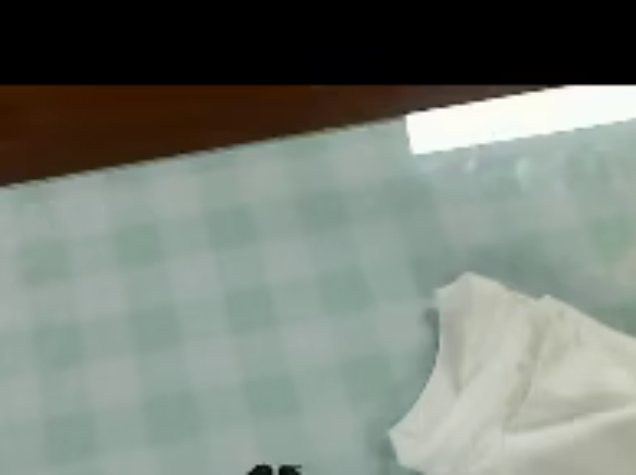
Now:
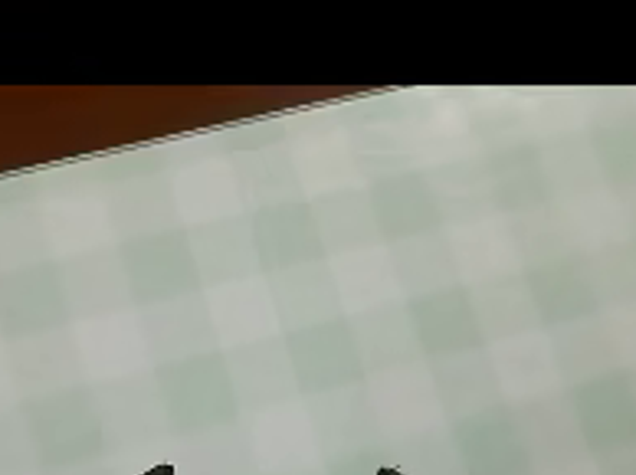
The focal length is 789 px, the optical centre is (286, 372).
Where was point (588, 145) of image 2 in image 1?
[563, 144]
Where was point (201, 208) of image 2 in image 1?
[268, 181]
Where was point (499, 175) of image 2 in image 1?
[492, 164]
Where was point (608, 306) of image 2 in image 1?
[572, 259]
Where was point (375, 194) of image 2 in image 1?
[396, 175]
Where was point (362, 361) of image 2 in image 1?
[379, 290]
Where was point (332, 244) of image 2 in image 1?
[362, 208]
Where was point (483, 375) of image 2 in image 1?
[471, 304]
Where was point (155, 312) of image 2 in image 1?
[231, 251]
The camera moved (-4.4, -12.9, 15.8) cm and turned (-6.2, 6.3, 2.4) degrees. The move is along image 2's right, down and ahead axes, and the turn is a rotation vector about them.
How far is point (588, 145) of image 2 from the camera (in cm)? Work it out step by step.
Match in image 1: (563, 144)
Lens distortion: small
With the camera's turn undone = (563, 144) rotated by (6.2, -6.3, -2.4) degrees = (466, 47)
Disparity in x = 466 − 588 = -122 px
Pixels from centre = 466 − 286 = 180 px
Depth = (focal length × move right − pixels from centre × move ahead) ÷ disparity = (789 × (-4.4) − 180 × 15.8) ÷ (-122) = (-3471.6 − 2844) ÷ (-122) = -6315.6 ÷ (-122) = 51.8 cm
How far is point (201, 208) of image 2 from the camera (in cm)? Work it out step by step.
Match in image 1: (268, 181)
Lens distortion: small
With the camera's turn undone = (268, 181) rotated by (6.2, -6.3, -2.4) degrees = (168, 88)
Disparity in y = 88 − 208 = -120 px
Pixels from centre = 88 − 372 = -284 px
Depth = (focal length × move down − pixels from centre × move ahead) ÷ disparity = (789 × (-12.9) − (-284) × 15.8) ÷ (-120) = (-10178.1 − (-4487.2)) ÷ (-120) = -5690.9 ÷ (-120) = 47.4 cm
